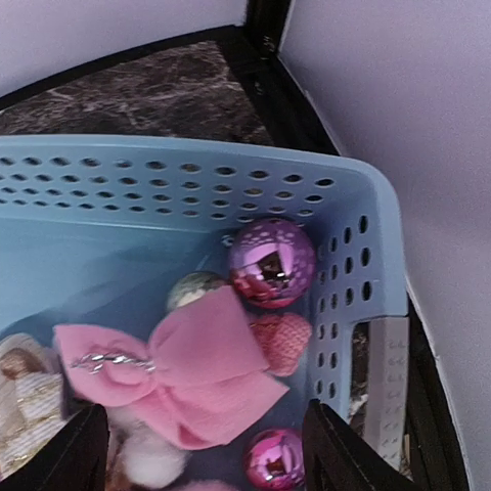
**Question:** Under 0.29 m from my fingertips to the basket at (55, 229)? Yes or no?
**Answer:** yes

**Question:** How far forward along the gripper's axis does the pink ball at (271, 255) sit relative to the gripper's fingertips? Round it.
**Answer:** 9 cm

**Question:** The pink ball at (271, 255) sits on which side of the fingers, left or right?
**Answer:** right

